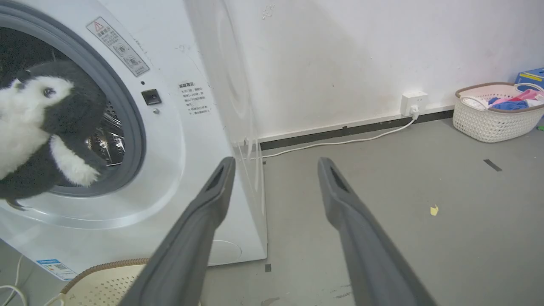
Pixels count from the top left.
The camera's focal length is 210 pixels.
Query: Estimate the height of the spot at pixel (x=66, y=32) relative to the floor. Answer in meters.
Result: 0.591 m.
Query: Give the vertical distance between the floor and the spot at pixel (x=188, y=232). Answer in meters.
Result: 0.512 m.
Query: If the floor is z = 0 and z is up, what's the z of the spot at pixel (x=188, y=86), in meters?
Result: 0.496 m.
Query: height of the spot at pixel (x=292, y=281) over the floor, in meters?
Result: 0.000 m.
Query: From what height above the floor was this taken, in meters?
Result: 0.568 m.
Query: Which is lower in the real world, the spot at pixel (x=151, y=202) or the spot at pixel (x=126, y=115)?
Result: The spot at pixel (x=151, y=202).
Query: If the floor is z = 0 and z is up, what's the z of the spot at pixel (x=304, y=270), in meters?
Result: 0.000 m.
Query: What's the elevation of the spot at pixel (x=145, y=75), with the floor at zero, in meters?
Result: 0.518 m.
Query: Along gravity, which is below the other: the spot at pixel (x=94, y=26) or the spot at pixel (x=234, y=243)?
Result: The spot at pixel (x=234, y=243).
